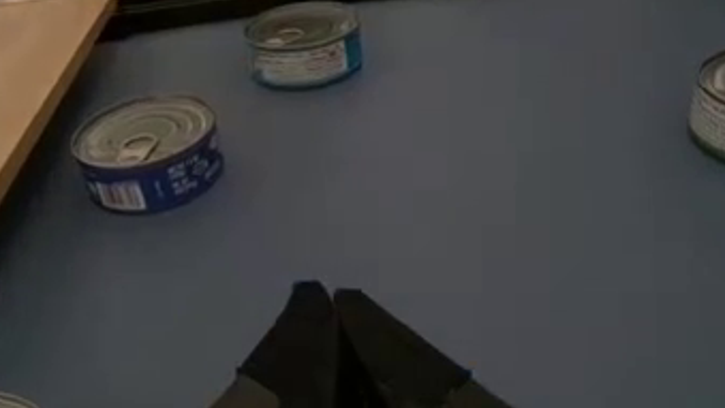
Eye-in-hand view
Tell me how far into the scene pixel <503, 227> sits, measured from the camera.
(A) 10.0cm
(B) 34.7cm
(C) 18.6cm
(D) 5.4cm
Answer: B
How far does the camera sit from pixel <24, 308>?
(A) 32.0cm
(B) 65.6cm
Answer: A
Okay, pixel <97, 139> versus pixel <563, 372>: which one's closer to the camera?
(A) pixel <563, 372>
(B) pixel <97, 139>
Answer: A
Is the camera more than 10cm away from pixel <93, 261>?
(A) No
(B) Yes
Answer: B
Looking at this photo, is pixel <191, 400> or pixel <698, 124> farther from where the picture was taken?
(A) pixel <191, 400>
(B) pixel <698, 124>
Answer: B
Quick check: how far is pixel <563, 372> from pixel <24, 308>?
(A) 6.7cm
(B) 12.8cm
(C) 46.8cm
(D) 24.5cm
Answer: D
